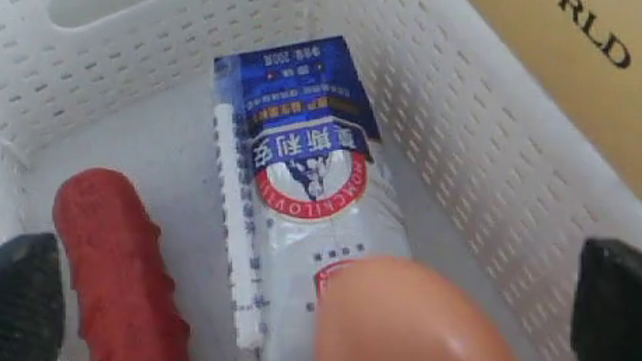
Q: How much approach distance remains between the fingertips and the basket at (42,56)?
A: 11.5 centimeters.
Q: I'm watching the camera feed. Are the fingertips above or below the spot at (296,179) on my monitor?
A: Below.
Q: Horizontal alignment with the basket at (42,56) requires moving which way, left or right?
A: Left.
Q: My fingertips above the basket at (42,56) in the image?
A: No.
